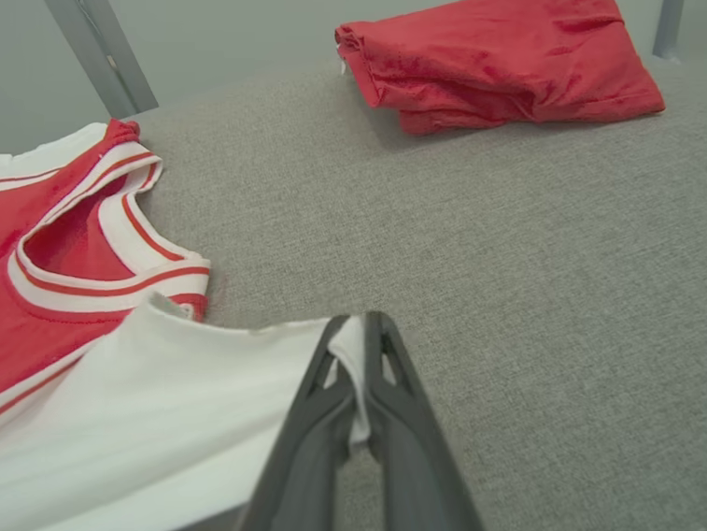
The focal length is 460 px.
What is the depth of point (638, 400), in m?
0.155
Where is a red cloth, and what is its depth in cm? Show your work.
Position in the image: (482, 62)
Edge pixels: (365, 99), (629, 38)
Apparent span = √((629 - 365)² + (99 - 38)²) = 271 px
Physical span ≈ 15.7 cm
Distance from the camera = focal length · physical span / apparent span = 460 · 15.7 / 271 = 26.6 cm
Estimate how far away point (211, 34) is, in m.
0.697
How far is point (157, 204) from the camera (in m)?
0.276
